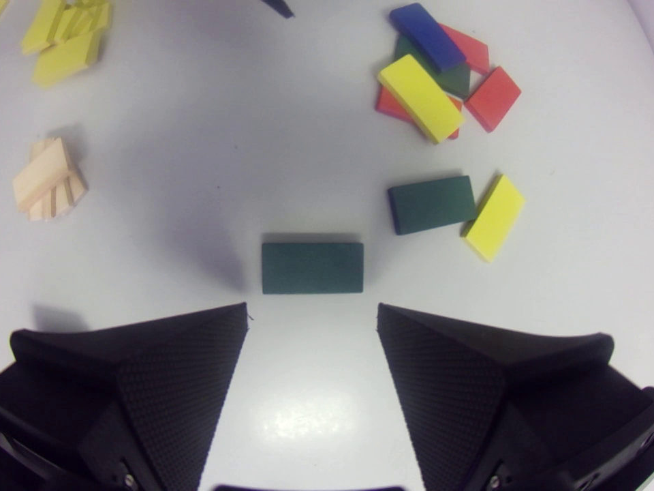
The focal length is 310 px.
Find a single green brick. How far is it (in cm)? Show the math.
Location: (313, 267)
Edge pixels: (261, 268), (363, 268)
Size in the image = 363 − 261 = 102 px
Real size ≈ 4.2 cm
Distance from the camera = focal length × real size / size in the image = 310 × 4.2 / 102 = 12.8 cm
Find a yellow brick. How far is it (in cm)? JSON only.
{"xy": [493, 217], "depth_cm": 13.6}
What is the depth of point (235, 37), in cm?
12.9
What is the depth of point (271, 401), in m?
0.13
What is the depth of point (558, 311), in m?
0.15
